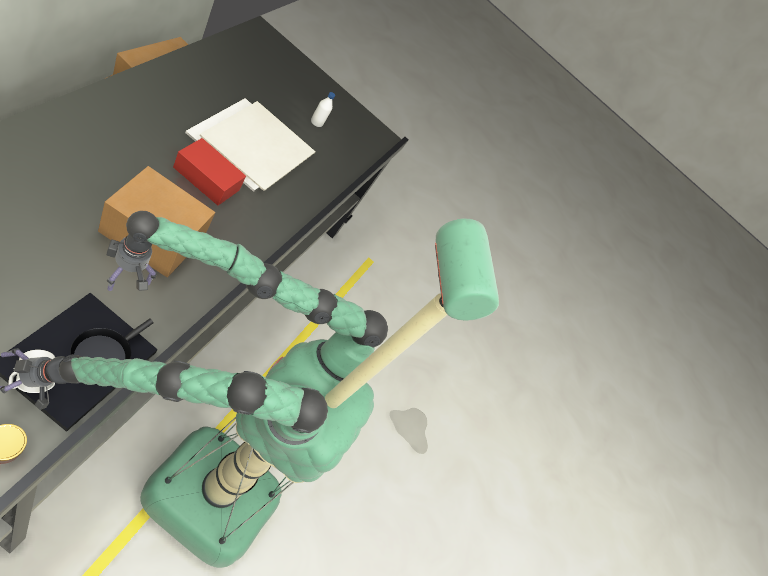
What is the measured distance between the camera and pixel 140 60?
2.930 meters

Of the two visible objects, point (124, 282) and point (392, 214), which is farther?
point (392, 214)

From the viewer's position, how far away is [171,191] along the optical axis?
2259 mm

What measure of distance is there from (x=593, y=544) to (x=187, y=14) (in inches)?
171.41

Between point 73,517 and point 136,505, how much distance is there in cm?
24.7

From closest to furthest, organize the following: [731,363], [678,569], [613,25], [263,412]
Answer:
[263,412] < [678,569] < [731,363] < [613,25]

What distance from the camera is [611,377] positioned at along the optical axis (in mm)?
4714

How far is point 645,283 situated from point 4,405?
17.541 ft

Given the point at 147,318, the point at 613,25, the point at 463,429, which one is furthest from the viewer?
the point at 613,25

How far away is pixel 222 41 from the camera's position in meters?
3.146

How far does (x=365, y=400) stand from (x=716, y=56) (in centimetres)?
675.4

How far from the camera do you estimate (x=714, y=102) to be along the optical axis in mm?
6973

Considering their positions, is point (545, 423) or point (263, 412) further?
point (545, 423)

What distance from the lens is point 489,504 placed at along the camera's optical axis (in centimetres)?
353.4

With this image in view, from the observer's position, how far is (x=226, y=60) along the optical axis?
308.2 centimetres

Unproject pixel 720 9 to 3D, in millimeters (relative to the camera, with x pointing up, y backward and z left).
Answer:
(2984, -6451, -3605)

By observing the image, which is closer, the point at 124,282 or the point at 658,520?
the point at 124,282

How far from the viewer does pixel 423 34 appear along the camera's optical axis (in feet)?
20.265

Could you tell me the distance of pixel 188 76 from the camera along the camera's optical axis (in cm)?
288.7

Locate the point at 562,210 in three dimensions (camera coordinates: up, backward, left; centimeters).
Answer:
(73.1, -567.9, -168.4)

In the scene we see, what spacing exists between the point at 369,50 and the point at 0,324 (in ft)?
14.485

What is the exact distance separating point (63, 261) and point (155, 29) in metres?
2.414

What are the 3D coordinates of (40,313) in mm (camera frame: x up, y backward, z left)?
(-84, -1973, 1125)
